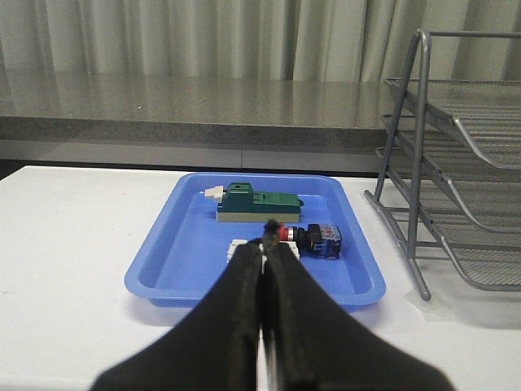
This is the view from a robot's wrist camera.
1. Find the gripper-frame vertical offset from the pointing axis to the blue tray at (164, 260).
17.3 centimeters down
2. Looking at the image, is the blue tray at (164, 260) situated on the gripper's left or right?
left
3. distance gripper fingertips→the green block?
about 42.8 centimeters
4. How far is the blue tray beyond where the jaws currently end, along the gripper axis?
about 29.8 centimeters
